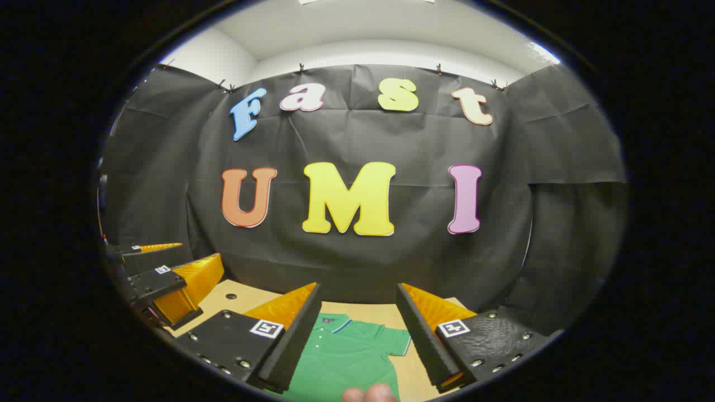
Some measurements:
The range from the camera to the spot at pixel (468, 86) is 0.653 m.
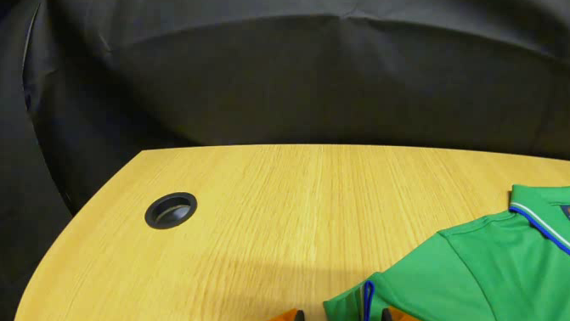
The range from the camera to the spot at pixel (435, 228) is 0.182 m.
